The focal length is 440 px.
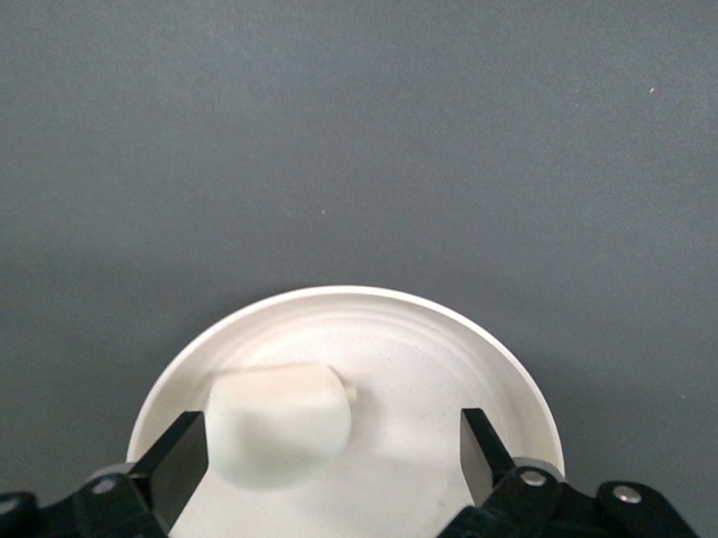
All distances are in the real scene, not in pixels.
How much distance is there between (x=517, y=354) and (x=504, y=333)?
0.01m

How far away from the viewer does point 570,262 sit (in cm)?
20.7

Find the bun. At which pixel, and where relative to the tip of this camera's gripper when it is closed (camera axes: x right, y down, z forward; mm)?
[281,423], offset (-27, 7, 37)

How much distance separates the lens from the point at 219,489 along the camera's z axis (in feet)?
0.72

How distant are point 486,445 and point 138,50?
211 millimetres

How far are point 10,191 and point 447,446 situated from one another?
243 mm

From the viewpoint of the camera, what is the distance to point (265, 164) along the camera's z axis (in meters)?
0.20

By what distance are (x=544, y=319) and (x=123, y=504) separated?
0.18 meters

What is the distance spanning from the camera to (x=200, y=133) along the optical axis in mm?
197

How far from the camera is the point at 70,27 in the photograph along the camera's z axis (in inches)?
7.47

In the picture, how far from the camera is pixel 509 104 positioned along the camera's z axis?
19.5 cm

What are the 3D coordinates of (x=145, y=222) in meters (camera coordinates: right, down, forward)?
(-0.103, -0.024, 0.204)

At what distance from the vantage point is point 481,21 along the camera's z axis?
0.621ft

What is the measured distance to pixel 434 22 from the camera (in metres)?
0.19

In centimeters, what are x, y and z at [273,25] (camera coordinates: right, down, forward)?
(-3.9, -10.9, 19.0)

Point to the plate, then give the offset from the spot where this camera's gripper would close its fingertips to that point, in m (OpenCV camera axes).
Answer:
(427, 359), offset (0.042, -0.021, 0.044)
